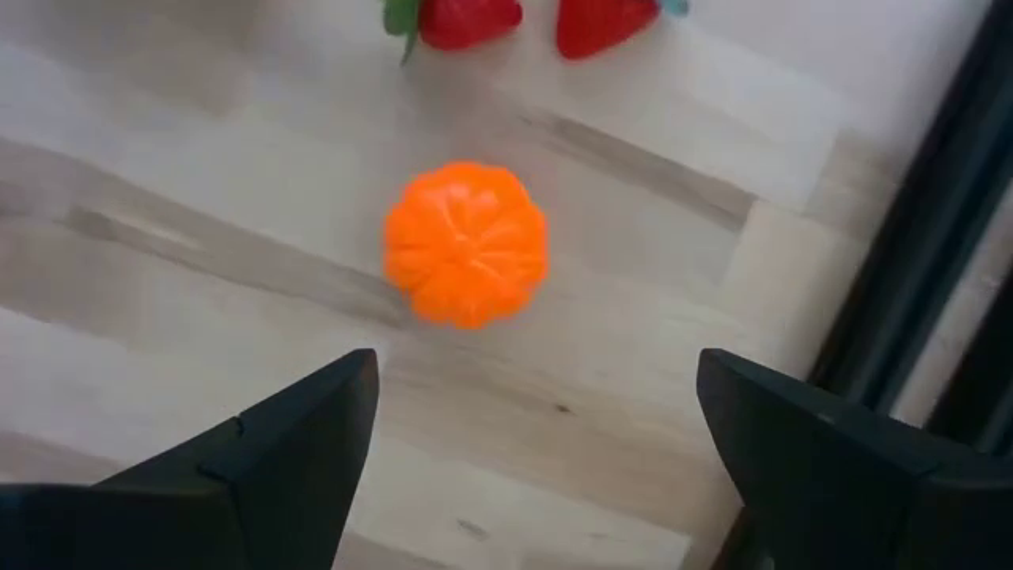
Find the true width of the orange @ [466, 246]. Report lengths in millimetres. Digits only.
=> 48
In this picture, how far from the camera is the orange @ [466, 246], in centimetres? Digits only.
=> 14.7
